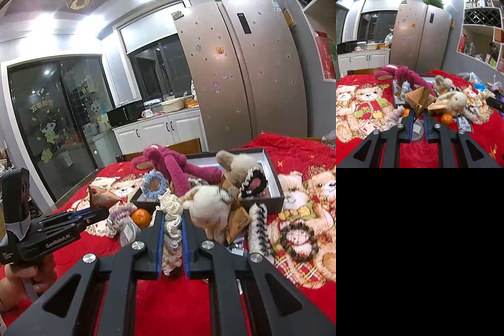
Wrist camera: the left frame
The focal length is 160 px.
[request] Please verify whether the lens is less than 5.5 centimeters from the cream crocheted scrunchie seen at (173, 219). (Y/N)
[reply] N
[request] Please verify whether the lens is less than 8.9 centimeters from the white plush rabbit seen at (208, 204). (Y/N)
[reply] N
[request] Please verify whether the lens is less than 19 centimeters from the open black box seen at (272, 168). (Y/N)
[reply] N
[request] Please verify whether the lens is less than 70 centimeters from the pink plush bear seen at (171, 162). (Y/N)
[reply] Y
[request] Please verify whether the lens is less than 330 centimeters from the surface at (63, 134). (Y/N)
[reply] Y
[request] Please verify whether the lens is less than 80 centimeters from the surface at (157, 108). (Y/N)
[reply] N
